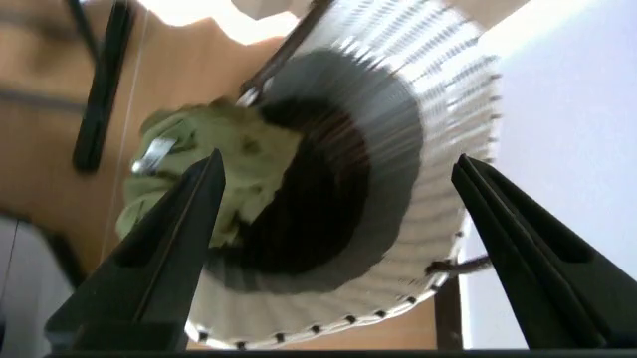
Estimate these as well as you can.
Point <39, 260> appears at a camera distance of 37.8 cm.
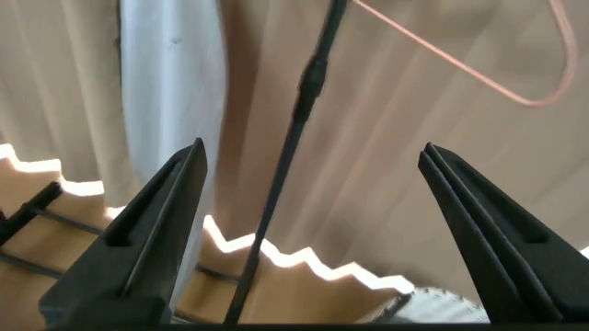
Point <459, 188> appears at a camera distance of 10.7 cm.
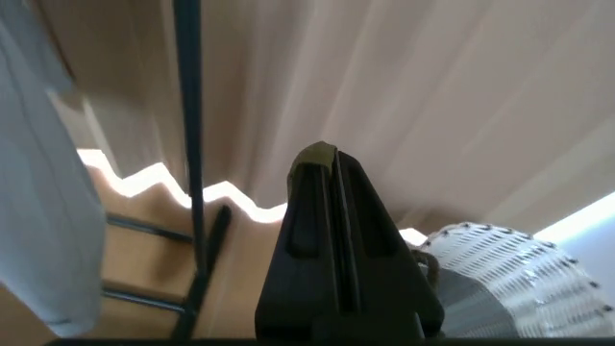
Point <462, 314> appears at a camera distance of 62.3 cm.
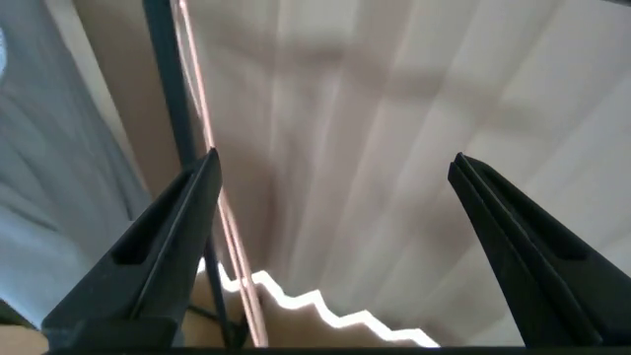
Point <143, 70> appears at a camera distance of 56.2 cm.
